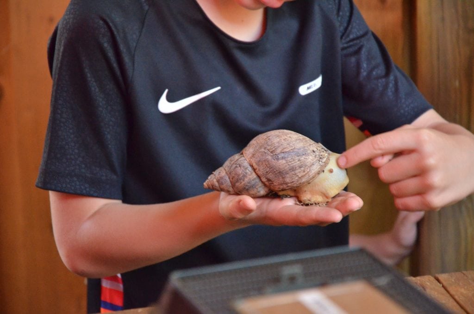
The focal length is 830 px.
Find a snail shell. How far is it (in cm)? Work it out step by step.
Pixel: (282, 169)
Edges: (216, 169), (344, 171)
Apparent size = sqrt((344 - 216)**2 + (171 - 169)**2) = 128 px
Actual size ~ 12.3 cm
Depth = focal length * actual size / apparent size = 830 * 12.3 / 128 = 79.8 cm
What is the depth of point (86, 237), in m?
0.818
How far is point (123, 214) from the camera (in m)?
0.807
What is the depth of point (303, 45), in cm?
92.1
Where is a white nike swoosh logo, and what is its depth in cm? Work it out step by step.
Pixel: (182, 102)
Edges: (158, 107), (220, 89)
Apparent size = sqrt((220 - 158)**2 + (107 - 89)**2) = 65 px
Actual size ~ 6.9 cm
Depth = focal length * actual size / apparent size = 830 * 6.9 / 65 = 88.1 cm
